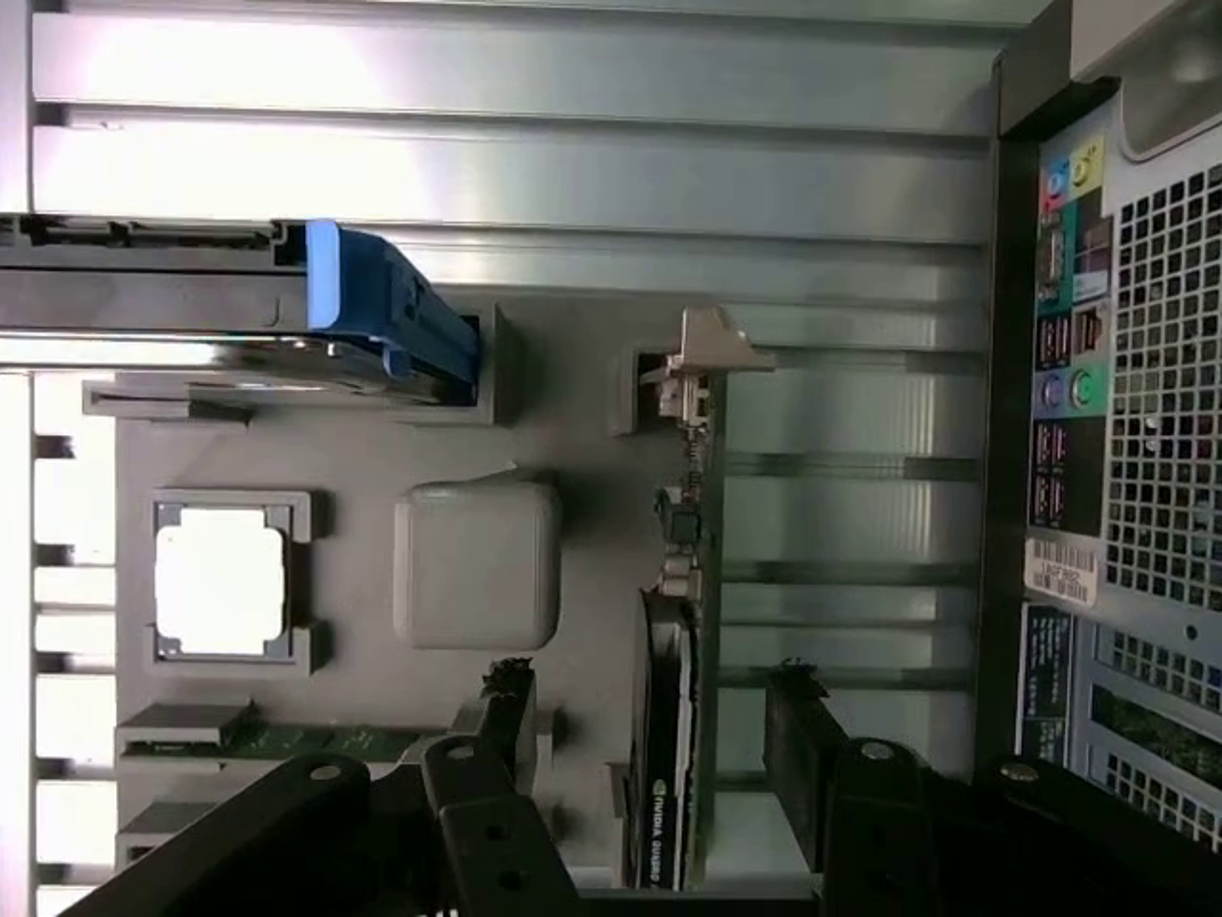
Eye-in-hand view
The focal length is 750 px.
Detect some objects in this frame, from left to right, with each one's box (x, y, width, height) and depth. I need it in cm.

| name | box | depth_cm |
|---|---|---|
| gray plastic block | [86, 300, 439, 128] | 23.1 |
| gray fixture board | [116, 296, 568, 571] | 26.8 |
| gray plastic block | [116, 800, 98, 69] | 25.3 |
| gray plastic block | [116, 703, 138, 50] | 24.9 |
| gray plastic block | [141, 623, 189, 57] | 25.8 |
| gray plastic block | [153, 489, 170, 55] | 25.8 |
| gray plastic block | [605, 762, 27, 126] | 26.8 |
| gray plastic block | [607, 336, 73, 101] | 23.4 |

